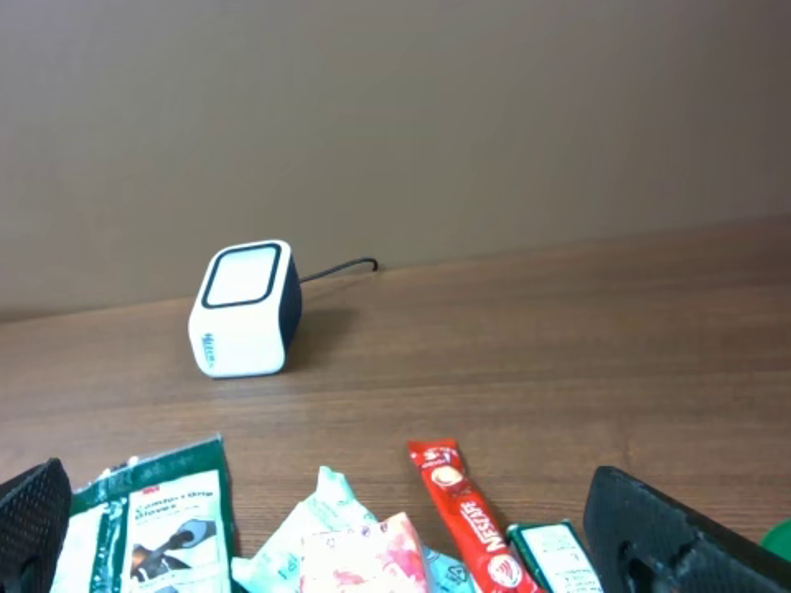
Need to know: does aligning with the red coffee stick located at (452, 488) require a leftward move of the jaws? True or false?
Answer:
false
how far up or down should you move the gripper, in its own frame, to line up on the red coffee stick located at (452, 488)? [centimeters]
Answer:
You'd move 15 cm down.
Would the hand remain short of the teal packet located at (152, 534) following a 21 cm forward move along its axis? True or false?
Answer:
false
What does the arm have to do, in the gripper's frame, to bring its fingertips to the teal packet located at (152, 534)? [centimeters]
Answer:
Move the gripper 11 cm to the left, 20 cm down and 16 cm forward.
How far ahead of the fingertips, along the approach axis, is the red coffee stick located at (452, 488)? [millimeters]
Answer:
About 152 mm.
